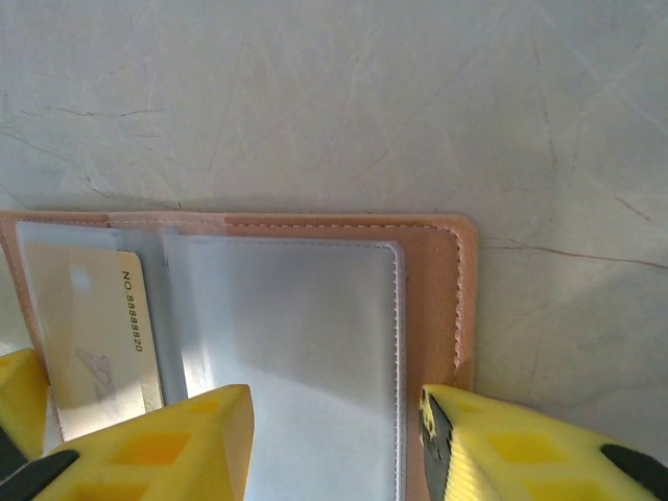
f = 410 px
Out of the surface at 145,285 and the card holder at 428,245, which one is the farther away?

surface at 145,285

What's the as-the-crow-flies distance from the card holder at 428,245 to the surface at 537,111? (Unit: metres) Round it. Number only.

0.03

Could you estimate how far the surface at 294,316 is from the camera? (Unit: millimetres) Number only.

103

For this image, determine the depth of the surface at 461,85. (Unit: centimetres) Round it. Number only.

8

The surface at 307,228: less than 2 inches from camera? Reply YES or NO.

NO

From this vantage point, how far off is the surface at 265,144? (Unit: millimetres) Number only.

99

